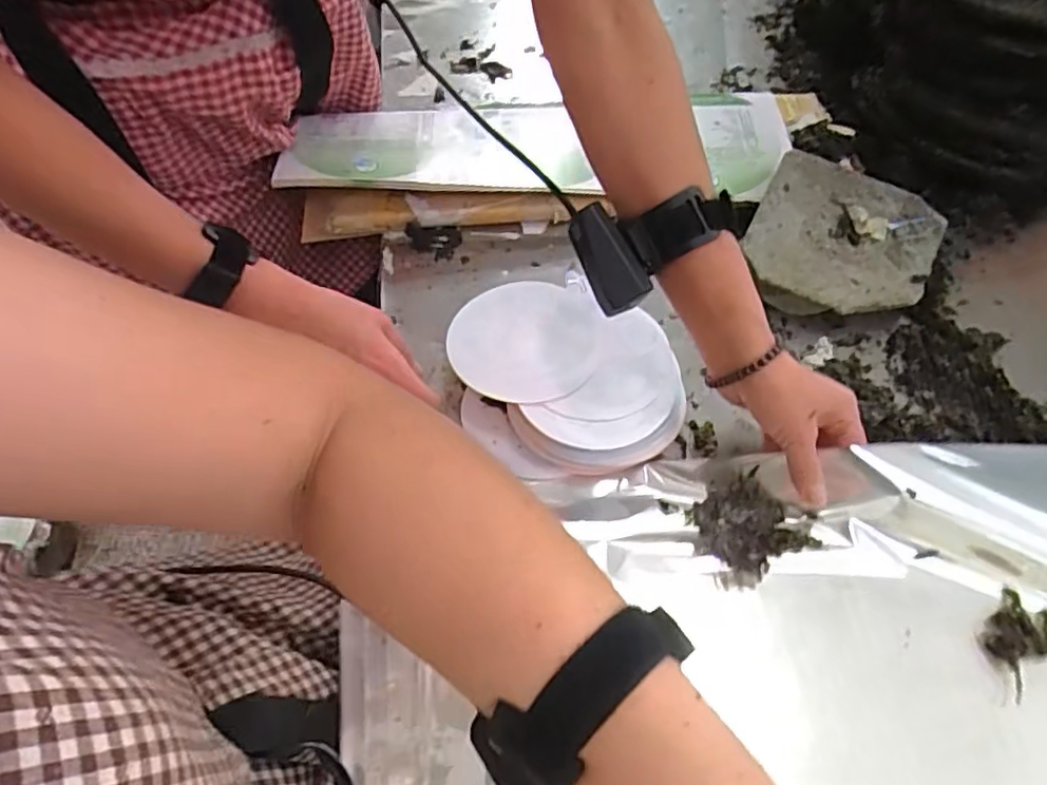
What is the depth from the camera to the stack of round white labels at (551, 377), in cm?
52.6
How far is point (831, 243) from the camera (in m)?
0.561
